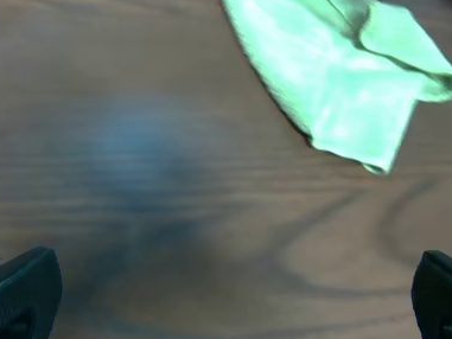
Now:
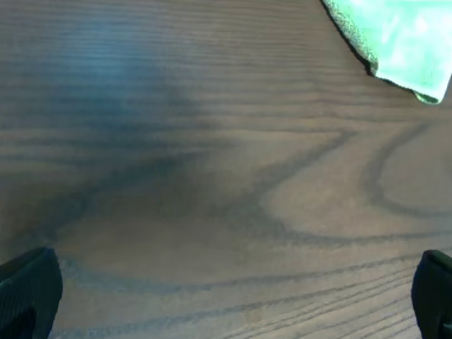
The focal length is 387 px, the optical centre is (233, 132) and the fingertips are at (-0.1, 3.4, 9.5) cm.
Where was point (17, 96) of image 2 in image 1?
[62, 171]
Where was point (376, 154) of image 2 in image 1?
[386, 210]
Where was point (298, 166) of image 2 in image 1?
[311, 223]
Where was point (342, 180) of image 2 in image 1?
[355, 235]
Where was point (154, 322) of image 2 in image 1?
out of view
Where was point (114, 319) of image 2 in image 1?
out of view
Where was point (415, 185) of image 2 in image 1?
[430, 238]
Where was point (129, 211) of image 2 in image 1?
[159, 268]
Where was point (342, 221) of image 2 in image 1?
[360, 274]
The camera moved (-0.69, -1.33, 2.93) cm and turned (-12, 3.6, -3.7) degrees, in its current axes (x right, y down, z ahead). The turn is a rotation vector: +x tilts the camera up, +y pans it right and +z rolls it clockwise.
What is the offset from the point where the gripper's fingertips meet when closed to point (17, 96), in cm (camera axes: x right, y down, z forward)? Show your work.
Match in image 1: (62, 171)
Lens distortion: small
Without the rotation = (62, 171) rotated by (12, -3.6, 3.7) degrees = (32, 77)
Disparity in y = 77 - 96 = -19 px
Pixels from centre = 77 - 132 = -55 px
Depth = (focal length * move down - pixels from centre * move ahead) / disparity = (387 * (-1.33) - (-55) * 2.93) / (-19) = (-514.71 - (-161.15)) / (-19) = -353.56 / (-19) = 18.6 cm
Right of the camera = (x - centre x) * depth / focal length = (17 - 233) * 18.6 / 387 = -10.4 cm
Down from the camera = (y - centre y) * depth / focal length = (96 - 132) * 18.6 / 387 = -1.7 cm
From the fingertips = (right, down, depth) - fingertips = (-10.4, -1.7, 18.6) - (-0.1, 3.4, 9.5) = (-10.3, -5.1, 9.1) cm
Would the fingertips close on that exact spot? no
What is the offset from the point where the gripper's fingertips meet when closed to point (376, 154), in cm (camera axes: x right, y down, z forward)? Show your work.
Match in image 1: (386, 210)
Lens distortion: small
Without the rotation = (386, 210) rotated by (12, -3.6, 3.7) degrees = (353, 136)
Disparity in x = 353 - 376 = -23 px
Pixels from centre = 353 - 233 = 120 px
Depth = (focal length * move right - pixels from centre * move ahead) / disparity = (387 * (-0.69) - 120 * 2.93) / (-23) = (-267.03 - 351.6) / (-23) = -618.63 / (-23) = 26.9 cm
Right of the camera = (x - centre x) * depth / focal length = (376 - 233) * 26.9 / 387 = 9.9 cm
Down from the camera = (y - centre y) * depth / focal length = (154 - 132) * 26.9 / 387 = 1.5 cm
From the fingertips = (right, down, depth) - fingertips = (9.9, 1.5, 26.9) - (-0.1, 3.4, 9.5) = (10.0, -1.9, 17.4) cm
Would the fingertips close on that exact spot? no
